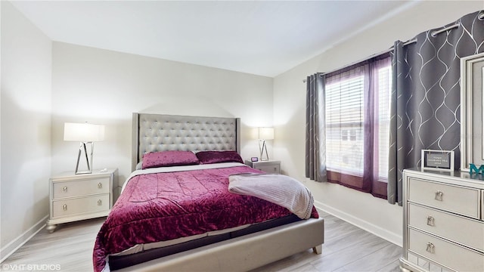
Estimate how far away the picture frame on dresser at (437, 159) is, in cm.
163.3
